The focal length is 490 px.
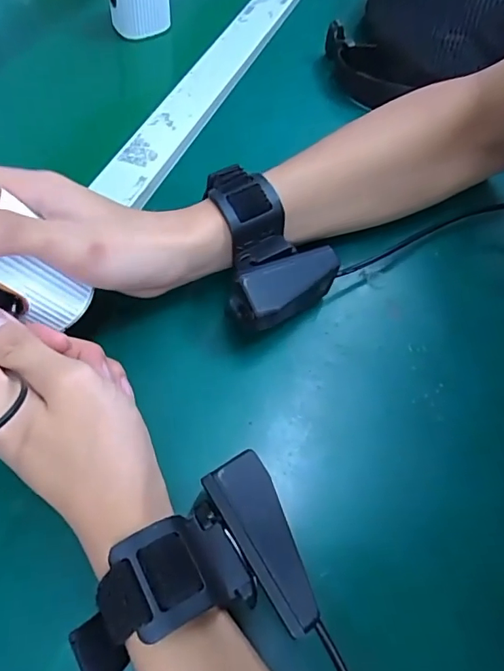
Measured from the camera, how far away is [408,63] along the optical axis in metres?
0.417

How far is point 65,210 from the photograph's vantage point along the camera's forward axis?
23.4cm

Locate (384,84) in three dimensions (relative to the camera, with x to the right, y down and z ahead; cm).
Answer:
(10.6, -21.0, 41.8)

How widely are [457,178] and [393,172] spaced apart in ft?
0.171

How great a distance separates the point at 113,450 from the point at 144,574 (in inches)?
1.88

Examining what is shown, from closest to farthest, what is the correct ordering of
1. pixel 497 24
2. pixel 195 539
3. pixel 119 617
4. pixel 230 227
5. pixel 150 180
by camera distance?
pixel 119 617 → pixel 195 539 → pixel 230 227 → pixel 150 180 → pixel 497 24

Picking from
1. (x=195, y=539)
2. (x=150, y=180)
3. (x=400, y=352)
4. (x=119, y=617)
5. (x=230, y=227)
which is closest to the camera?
(x=119, y=617)

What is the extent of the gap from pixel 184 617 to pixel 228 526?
1.72 inches

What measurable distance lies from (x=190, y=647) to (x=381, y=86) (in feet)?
1.376

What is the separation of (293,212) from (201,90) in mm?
198

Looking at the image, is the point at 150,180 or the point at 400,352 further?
the point at 150,180

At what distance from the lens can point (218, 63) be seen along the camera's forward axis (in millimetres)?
443

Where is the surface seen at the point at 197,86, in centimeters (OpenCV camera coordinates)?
(-5.1, -22.1, 42.0)

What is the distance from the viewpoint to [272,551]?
0.700ft

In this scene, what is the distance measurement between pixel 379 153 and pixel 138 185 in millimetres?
168

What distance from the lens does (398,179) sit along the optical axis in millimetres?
321

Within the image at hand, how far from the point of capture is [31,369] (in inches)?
7.89

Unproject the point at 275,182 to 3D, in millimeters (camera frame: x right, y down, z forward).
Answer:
(11, -90, 288)

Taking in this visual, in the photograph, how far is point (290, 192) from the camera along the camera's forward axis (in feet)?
0.961

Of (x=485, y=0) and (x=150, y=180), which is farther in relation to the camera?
(x=485, y=0)

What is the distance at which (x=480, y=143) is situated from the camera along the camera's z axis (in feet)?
1.082

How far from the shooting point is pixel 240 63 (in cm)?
44.9

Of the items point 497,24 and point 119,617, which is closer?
point 119,617
